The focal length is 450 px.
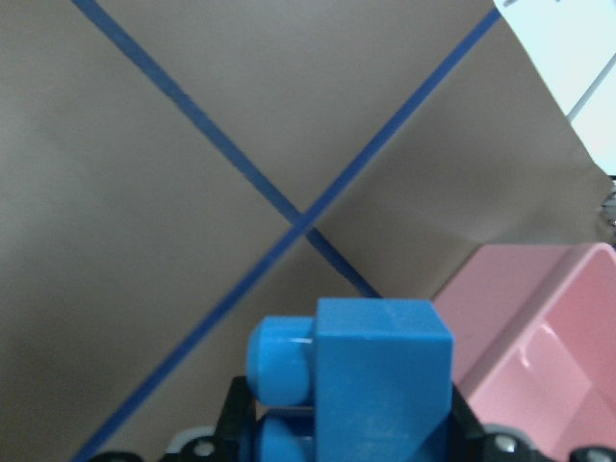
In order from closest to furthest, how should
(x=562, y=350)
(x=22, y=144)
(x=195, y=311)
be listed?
(x=22, y=144)
(x=195, y=311)
(x=562, y=350)

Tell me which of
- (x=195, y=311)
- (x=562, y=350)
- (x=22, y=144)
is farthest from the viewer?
(x=562, y=350)

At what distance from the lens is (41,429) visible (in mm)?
265

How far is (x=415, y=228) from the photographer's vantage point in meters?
0.350

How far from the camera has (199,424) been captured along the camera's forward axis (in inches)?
11.84

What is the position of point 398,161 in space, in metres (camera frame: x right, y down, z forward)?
(0.067, -0.054, 0.338)

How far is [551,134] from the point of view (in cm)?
39.1

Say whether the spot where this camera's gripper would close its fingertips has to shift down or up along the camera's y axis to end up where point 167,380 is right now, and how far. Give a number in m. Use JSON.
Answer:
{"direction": "down", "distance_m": 0.039}

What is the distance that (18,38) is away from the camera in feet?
0.793

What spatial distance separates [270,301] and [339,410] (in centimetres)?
19.3

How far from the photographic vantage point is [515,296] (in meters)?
0.307

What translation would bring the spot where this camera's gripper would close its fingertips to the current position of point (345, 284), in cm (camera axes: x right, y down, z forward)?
(1.3, -1.9, 17.2)

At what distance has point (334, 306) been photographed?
13.5 centimetres

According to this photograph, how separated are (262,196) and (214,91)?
0.241ft

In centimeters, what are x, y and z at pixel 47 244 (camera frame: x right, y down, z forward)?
(-15.1, 0.7, 25.7)

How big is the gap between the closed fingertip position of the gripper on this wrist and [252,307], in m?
0.155

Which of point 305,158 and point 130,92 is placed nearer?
point 130,92

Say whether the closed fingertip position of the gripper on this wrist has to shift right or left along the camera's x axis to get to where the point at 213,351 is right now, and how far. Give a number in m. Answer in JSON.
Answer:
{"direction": "left", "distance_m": 0.078}

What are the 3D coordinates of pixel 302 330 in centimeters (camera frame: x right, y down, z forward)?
(-0.2, 2.9, 13.0)

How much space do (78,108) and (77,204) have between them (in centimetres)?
5.5

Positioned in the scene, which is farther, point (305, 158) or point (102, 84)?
point (305, 158)

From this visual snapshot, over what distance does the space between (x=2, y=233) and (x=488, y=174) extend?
0.346 metres

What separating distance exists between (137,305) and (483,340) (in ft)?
0.738

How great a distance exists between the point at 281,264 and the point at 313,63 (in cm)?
14.0

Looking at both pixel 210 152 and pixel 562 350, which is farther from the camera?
pixel 562 350

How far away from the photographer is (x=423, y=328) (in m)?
0.120

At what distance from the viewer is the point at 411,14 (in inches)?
12.96
